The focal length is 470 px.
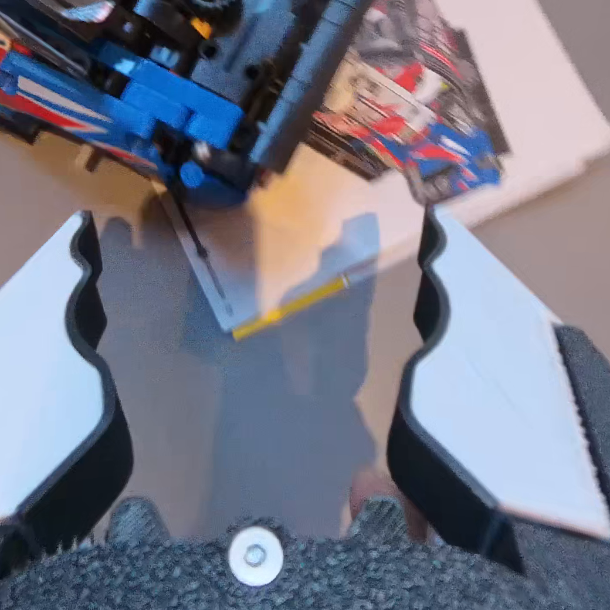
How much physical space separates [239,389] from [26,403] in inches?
4.96

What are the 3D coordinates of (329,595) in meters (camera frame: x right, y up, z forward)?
(0.002, -0.029, 0.053)

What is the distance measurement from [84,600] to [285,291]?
0.507 ft

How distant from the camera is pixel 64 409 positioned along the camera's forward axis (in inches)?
2.80

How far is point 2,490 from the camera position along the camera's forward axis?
2.40 inches

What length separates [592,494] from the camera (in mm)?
69

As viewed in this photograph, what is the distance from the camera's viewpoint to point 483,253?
0.12 m

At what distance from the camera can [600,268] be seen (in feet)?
0.73

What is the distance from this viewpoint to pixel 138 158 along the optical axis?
15.4 cm

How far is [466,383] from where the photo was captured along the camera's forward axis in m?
0.08

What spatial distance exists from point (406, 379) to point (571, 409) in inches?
0.97

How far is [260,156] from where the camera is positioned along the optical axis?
0.15 meters

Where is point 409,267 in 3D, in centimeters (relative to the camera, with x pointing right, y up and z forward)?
(4.4, 1.8, 21.0)

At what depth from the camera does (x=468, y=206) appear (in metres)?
0.21

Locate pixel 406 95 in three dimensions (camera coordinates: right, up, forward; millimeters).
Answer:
(45, 96, 210)
